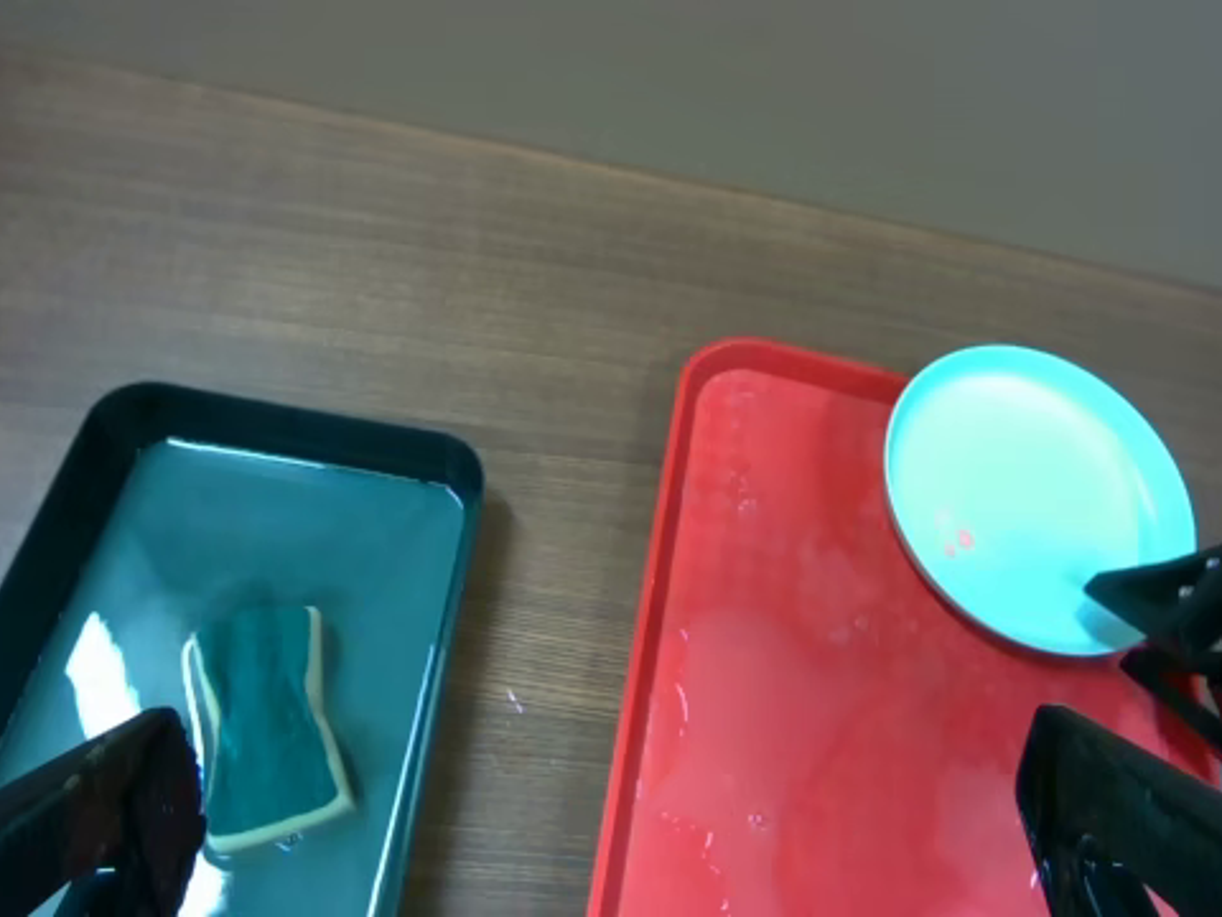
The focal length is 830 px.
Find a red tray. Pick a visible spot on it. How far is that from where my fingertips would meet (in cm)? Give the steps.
Where the fingertips would meet: at (601, 753), depth ≈ 9.5 cm
Red tray: at (826, 714), depth ≈ 40.2 cm
Forward = object depth − fingertip depth = 40.2 − 9.5 = 30.7 cm
Right of the fingertips ≈ 10.6 cm
Down from the fingertips ≈ 9.0 cm
Straight-line distance = √(forward² + right² + down²) = √(30.7² + 10.6² + 9.0²) = 33.7 cm
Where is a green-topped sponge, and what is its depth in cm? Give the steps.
Location: (278, 780)
Edge pixels: (241, 610), (283, 835)
Span in the image = √((283 − 241)² + (835 − 610)²) = 229 px
True span ≈ 9.3 cm
Depth = focal length × true span / span in the image = 830 × 9.3 / 229 = 33.7 cm
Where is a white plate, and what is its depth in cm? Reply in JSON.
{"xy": [1034, 487], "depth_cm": 48.6}
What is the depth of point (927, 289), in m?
0.564
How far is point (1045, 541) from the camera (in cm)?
47.0
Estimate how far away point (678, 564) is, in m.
0.430
